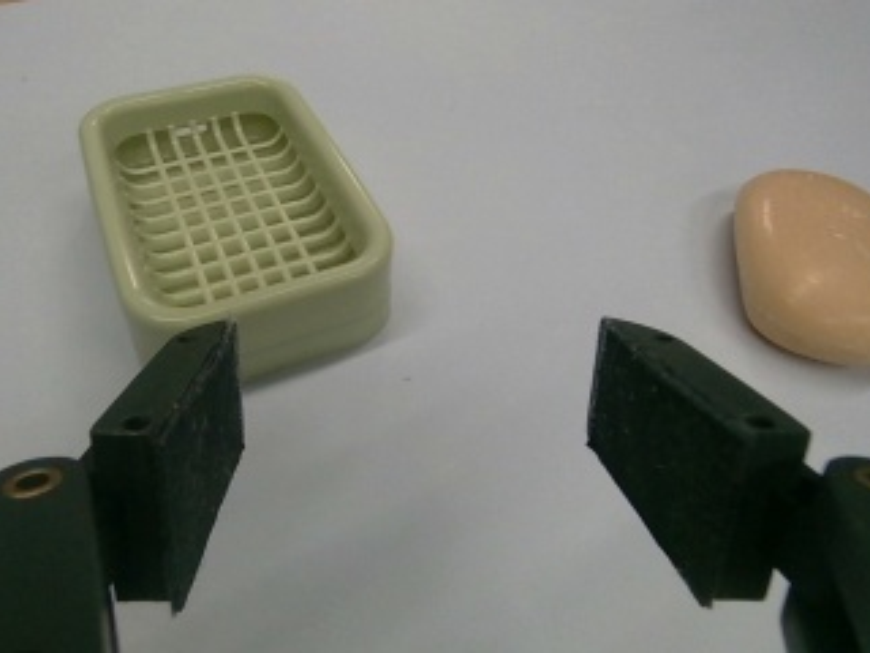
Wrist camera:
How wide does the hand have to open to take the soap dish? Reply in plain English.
To fit around the soap dish, the fingers should spread 3.3 inches.
